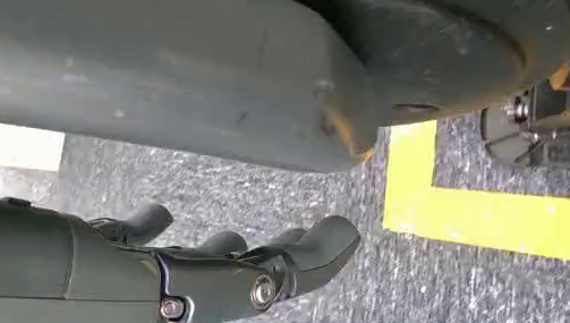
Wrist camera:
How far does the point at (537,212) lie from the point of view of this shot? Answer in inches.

In camera coordinates, the point at (537,212) has a depth of 26.4 inches.

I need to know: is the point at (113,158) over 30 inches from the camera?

yes

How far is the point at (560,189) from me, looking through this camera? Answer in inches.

In this image, the depth of the point at (560,189) is roughly 25.9 inches.

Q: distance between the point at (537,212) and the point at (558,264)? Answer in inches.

The estimated distance from the point at (558,264) to the point at (537,212) is 2.6 inches.

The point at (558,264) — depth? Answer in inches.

The estimated depth of the point at (558,264) from the camera is 25.6 inches.

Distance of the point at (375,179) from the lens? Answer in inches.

The camera sees the point at (375,179) at a depth of 32.2 inches.

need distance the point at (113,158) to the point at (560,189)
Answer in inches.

The real-world distance between the point at (113,158) and the point at (560,189) is approximately 41.3 inches.

